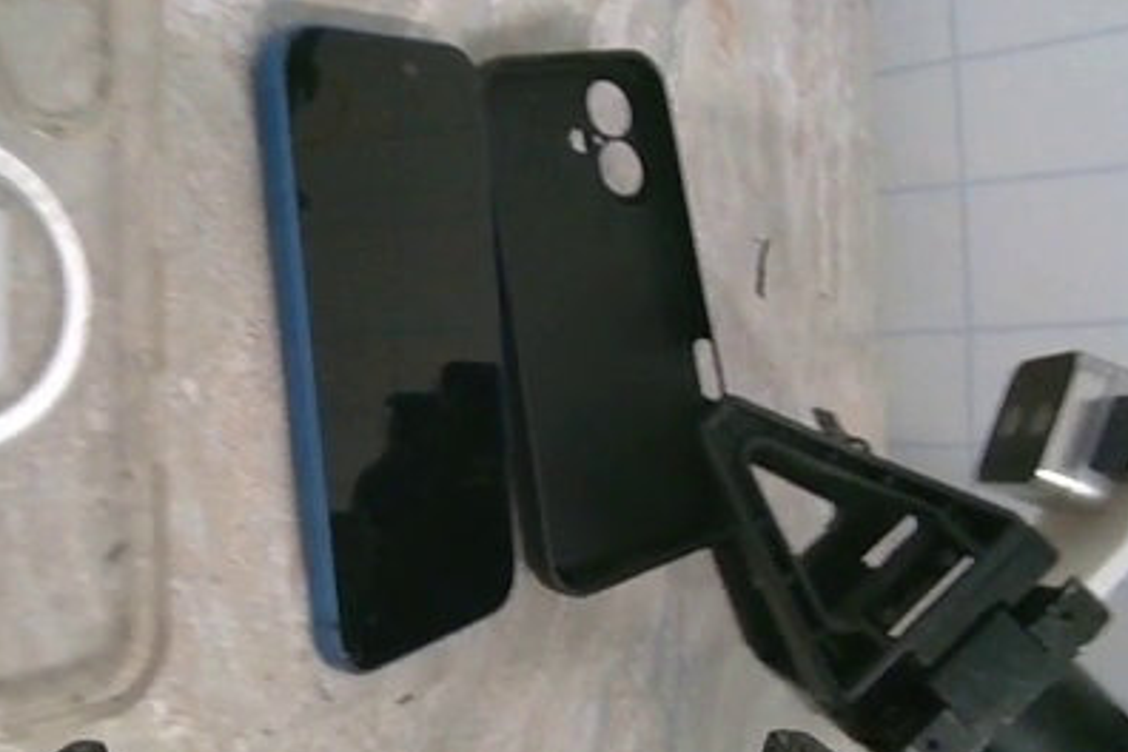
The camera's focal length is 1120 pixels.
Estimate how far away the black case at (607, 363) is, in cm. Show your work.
Actual size ≈ 15.8 cm
Edges: (576, 56), (630, 577)
Size in the image = √((630 - 576)² + (577 - 56)²) = 524 px
Depth = focal length × actual size / size in the image = 1120 × 15.8 / 524 = 33.8 cm
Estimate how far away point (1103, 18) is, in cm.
55.4
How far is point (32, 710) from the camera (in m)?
0.200
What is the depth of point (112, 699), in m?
0.212
